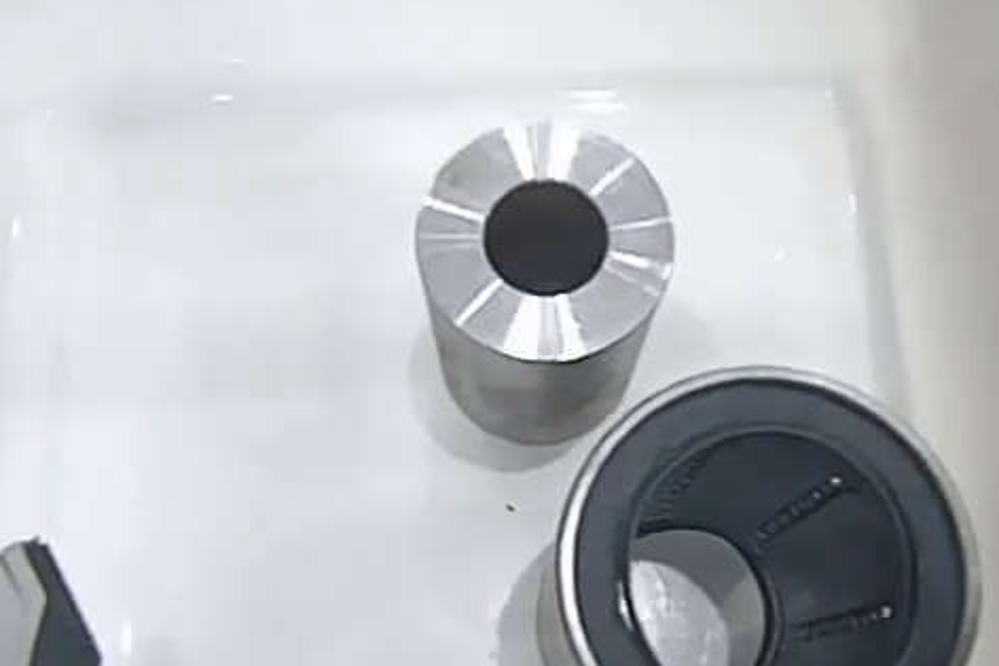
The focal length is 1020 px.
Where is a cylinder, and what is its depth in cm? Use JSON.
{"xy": [542, 233], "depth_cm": 14.9}
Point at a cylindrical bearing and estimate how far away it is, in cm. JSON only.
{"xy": [834, 535], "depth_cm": 13.4}
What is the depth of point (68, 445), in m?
0.187
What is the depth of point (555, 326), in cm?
14.5
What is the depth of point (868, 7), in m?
0.193
